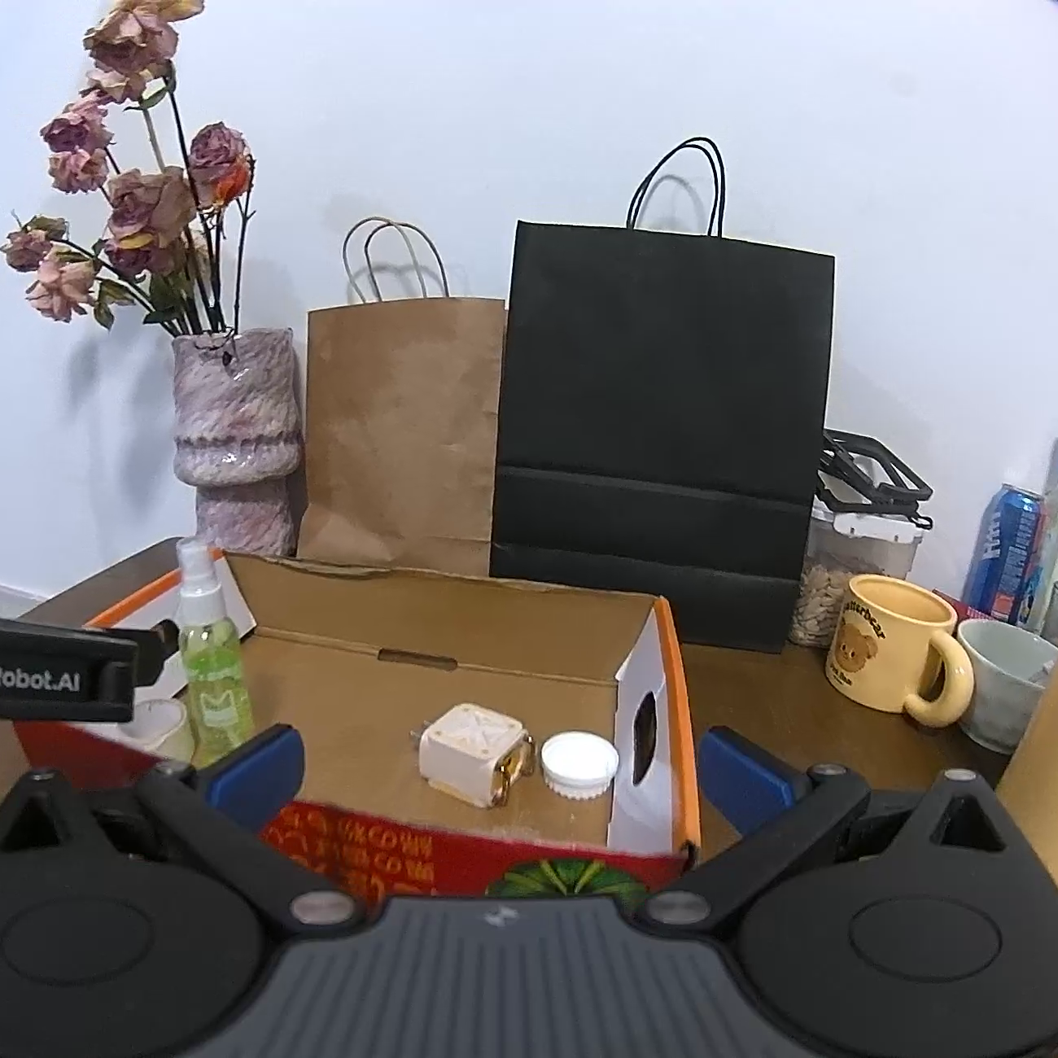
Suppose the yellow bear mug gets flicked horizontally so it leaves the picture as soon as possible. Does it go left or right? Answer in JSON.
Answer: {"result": "right"}
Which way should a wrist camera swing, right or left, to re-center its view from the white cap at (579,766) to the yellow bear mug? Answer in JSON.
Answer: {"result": "right"}
